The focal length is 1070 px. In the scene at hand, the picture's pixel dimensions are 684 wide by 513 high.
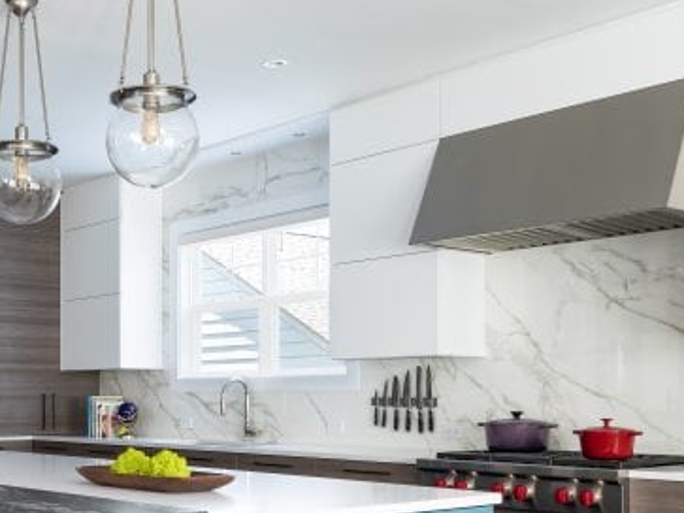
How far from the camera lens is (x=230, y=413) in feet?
21.0

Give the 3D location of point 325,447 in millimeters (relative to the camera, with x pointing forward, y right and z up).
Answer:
(5513, -92, -977)

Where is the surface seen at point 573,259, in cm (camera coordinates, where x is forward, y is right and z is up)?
(496, 95, -3)

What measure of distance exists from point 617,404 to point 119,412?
3.10 metres

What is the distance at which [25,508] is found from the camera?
224cm

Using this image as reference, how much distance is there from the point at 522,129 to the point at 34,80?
2.07 m

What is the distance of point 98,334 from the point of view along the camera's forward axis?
670 centimetres

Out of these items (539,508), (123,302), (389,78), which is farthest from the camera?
(123,302)

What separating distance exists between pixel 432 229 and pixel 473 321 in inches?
22.0

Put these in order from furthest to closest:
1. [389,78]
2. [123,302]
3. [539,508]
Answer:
[123,302]
[389,78]
[539,508]

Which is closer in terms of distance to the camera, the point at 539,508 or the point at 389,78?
the point at 539,508

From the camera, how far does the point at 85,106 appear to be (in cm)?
519

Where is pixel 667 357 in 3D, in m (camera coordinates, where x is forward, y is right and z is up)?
(4.63, 1.26, -0.42)

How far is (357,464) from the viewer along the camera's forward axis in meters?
4.83

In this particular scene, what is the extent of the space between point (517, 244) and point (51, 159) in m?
2.25

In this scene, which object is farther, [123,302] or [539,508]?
[123,302]

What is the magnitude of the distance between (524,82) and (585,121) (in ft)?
1.24

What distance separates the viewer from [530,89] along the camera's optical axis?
4757 millimetres

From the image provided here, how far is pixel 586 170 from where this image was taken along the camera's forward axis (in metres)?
4.40

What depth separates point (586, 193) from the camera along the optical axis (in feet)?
14.3

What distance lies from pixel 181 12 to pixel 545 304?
207 centimetres

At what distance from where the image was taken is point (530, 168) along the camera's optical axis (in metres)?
4.57

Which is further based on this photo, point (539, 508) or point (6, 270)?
point (6, 270)
